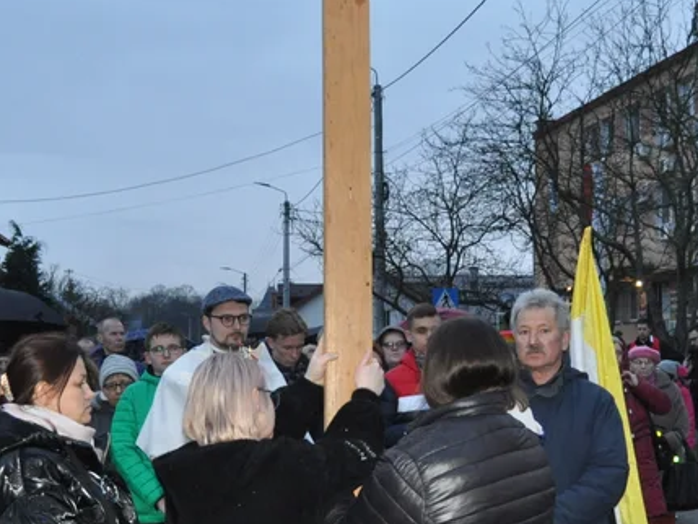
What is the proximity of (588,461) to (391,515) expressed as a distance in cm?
199

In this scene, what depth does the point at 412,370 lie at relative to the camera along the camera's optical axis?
8.04m

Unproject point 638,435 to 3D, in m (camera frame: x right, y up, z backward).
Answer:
(2.01, -1.20, -8.44)

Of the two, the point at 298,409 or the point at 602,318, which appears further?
the point at 602,318

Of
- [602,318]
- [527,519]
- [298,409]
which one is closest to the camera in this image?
[527,519]

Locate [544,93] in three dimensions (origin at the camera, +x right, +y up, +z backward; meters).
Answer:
(3.33, 2.86, -20.97)

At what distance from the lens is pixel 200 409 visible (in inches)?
140

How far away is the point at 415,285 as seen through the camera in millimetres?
25484

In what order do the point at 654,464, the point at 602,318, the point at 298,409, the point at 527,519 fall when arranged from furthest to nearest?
the point at 654,464 → the point at 602,318 → the point at 298,409 → the point at 527,519

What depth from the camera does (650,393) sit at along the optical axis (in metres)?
8.24

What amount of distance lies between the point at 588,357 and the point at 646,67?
14825 millimetres

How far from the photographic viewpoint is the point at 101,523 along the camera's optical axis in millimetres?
3736

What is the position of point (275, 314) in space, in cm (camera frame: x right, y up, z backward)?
(-43, -32, -733)

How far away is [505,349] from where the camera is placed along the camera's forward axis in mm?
3534

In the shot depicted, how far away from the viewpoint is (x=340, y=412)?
359cm

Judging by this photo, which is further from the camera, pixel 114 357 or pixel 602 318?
pixel 114 357

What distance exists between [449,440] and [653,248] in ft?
83.1

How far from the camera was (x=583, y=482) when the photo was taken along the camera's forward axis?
494 centimetres

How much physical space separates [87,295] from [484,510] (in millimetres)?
55395

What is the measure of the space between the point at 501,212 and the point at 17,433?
66.0ft

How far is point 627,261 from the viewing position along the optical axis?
66.4 feet

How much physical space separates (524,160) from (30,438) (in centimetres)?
1842
